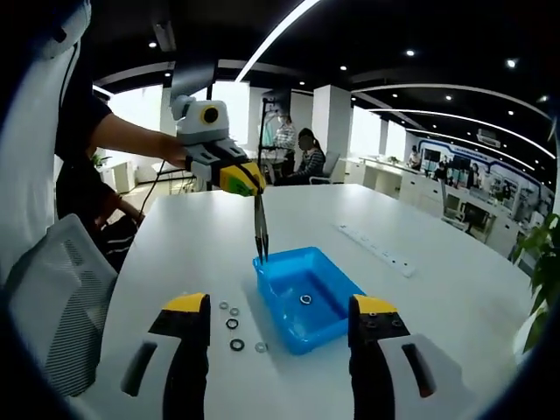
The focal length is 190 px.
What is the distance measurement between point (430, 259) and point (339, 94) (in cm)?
450.7

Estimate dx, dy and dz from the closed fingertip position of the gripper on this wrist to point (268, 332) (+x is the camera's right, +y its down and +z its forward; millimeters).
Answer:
(-22, 99, 87)

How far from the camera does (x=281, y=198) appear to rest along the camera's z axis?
2.503 feet

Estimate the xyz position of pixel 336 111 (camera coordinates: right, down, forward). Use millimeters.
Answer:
(1298, -2411, 3742)

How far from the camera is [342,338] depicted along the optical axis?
20.3cm

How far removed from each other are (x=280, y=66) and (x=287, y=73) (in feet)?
1.452

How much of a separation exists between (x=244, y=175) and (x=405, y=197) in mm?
2651

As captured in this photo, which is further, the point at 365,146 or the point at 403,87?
the point at 365,146

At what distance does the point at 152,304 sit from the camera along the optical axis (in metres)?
0.219

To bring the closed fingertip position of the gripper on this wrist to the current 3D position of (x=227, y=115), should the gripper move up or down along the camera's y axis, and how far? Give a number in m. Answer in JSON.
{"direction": "up", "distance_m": 0.207}

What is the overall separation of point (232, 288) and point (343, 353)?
0.203 metres

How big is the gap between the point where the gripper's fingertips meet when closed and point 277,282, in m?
0.193

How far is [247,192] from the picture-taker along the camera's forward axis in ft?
0.631

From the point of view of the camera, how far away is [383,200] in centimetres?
85.1

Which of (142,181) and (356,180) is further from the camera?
(142,181)

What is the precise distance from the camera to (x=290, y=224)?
53.3 centimetres

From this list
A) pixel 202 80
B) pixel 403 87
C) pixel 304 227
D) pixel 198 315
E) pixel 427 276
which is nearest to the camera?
pixel 198 315

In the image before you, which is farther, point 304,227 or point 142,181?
point 142,181

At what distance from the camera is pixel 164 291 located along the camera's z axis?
0.250 metres

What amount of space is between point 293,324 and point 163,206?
614 millimetres

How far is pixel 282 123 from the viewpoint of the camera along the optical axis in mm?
2031

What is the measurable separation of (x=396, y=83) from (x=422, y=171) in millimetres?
2511

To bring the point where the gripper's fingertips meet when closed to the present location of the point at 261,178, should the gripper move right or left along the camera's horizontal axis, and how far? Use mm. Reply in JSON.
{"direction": "left", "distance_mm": 27}

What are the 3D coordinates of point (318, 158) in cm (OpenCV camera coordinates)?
(47.1, -69.0, 221.0)

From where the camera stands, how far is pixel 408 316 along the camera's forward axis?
0.222 meters

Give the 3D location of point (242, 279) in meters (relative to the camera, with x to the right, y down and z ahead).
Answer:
(-0.068, 0.117, 0.310)

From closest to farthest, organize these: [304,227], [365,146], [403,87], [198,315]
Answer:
[198,315], [304,227], [403,87], [365,146]
